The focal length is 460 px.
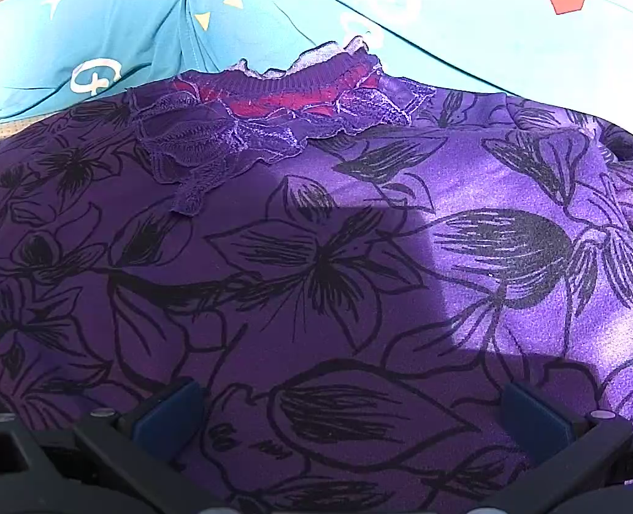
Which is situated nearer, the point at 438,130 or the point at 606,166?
the point at 606,166

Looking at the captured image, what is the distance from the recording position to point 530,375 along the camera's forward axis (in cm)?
14.5

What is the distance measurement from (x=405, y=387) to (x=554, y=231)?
9.6cm

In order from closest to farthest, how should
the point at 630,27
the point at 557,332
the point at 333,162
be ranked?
the point at 557,332 → the point at 333,162 → the point at 630,27

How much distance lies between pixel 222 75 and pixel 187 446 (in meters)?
0.311

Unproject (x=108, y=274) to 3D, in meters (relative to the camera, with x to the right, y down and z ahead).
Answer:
(-0.099, 0.008, 0.202)

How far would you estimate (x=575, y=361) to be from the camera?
0.473ft

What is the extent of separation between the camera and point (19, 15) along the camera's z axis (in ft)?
1.376

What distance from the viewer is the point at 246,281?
195 mm

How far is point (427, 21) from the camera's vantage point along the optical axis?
350 millimetres

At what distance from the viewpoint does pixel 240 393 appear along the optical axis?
0.492ft

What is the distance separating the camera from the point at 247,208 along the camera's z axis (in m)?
0.235

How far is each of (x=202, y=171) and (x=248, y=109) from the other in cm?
7.8

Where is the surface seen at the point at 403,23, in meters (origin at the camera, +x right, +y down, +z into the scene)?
(0.072, -0.203, 0.354)

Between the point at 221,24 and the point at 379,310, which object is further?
the point at 221,24

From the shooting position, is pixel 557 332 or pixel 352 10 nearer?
pixel 557 332

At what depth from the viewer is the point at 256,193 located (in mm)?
242

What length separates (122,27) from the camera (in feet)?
1.315

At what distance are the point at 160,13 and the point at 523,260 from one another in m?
0.402

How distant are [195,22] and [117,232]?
0.256m

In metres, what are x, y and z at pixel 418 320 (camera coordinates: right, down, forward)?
(0.039, 0.024, 0.171)

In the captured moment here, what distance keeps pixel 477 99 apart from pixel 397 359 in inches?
10.12

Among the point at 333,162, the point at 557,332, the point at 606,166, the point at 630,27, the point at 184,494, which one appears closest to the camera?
the point at 184,494
